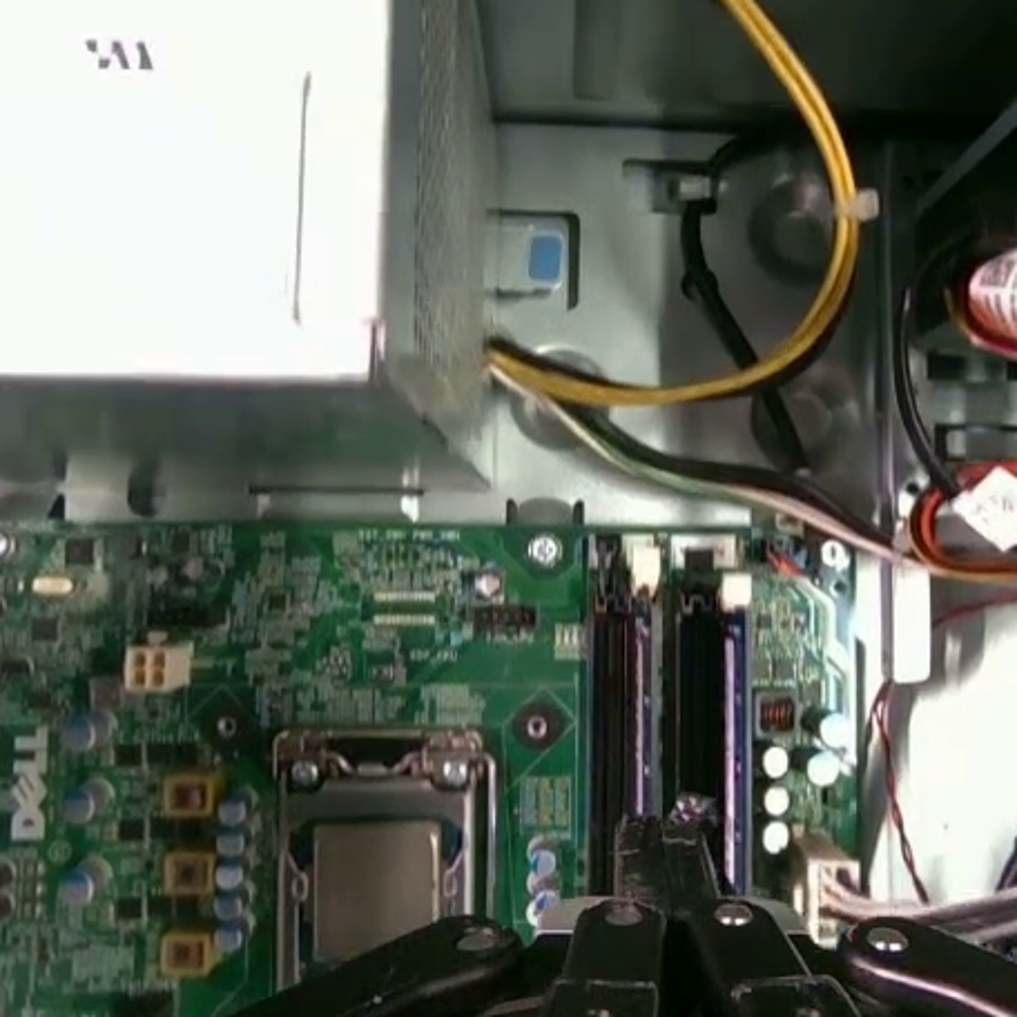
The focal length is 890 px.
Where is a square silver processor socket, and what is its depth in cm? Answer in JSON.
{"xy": [378, 866], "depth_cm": 20.8}
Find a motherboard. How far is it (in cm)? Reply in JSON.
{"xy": [210, 759], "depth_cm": 21.3}
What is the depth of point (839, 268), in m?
0.168
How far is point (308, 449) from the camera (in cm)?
13.6
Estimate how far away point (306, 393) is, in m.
0.086
